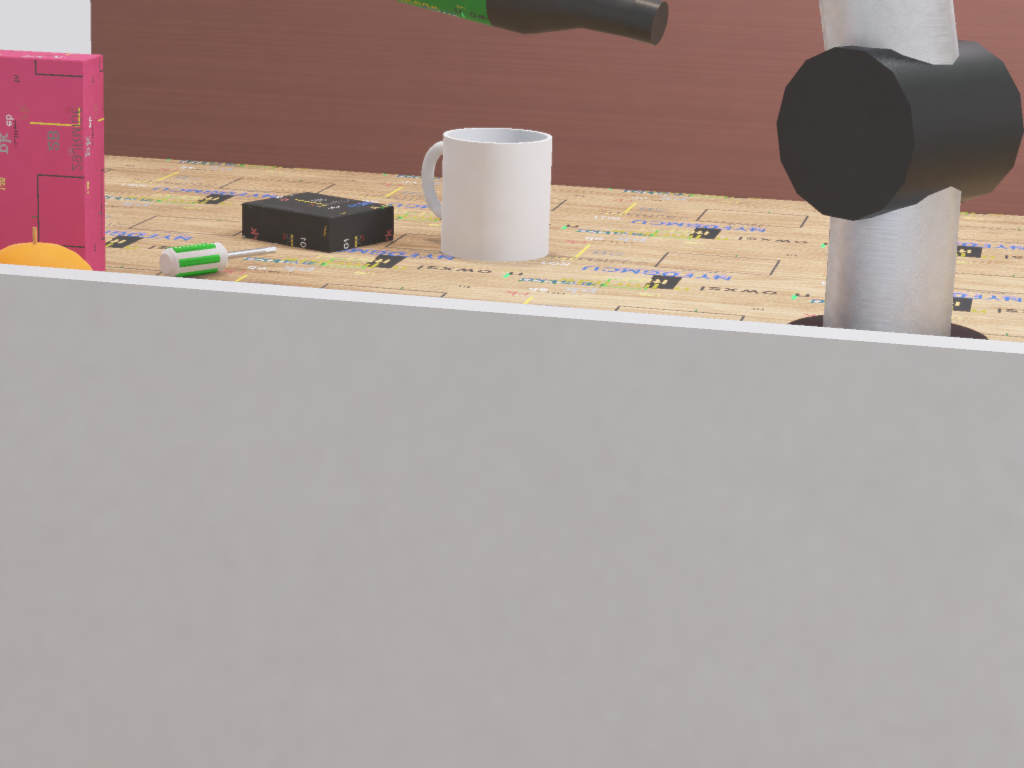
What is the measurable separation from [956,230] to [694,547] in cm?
50.9

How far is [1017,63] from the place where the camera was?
6.757 feet

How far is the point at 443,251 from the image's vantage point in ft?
6.031

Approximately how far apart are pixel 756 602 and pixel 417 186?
122.5 cm

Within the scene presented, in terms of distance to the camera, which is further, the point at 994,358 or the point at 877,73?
the point at 877,73

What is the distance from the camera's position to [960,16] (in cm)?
206.1

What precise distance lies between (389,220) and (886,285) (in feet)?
1.906

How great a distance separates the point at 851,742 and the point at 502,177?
35.18 inches

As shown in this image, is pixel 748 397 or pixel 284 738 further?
pixel 284 738

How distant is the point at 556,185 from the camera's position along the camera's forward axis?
2.175 meters

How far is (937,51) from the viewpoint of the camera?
1375 millimetres

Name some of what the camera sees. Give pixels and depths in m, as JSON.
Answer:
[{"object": "mug", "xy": [492, 193], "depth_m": 1.799}]

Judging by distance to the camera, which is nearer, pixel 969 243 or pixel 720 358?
pixel 720 358

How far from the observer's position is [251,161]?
2238 mm

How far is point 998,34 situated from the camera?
2.057m

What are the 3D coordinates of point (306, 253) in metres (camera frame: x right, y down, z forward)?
(-0.158, -0.101, 1.821)

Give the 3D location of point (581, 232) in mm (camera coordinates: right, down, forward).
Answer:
(57, -125, 1944)

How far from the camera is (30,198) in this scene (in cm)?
153.3
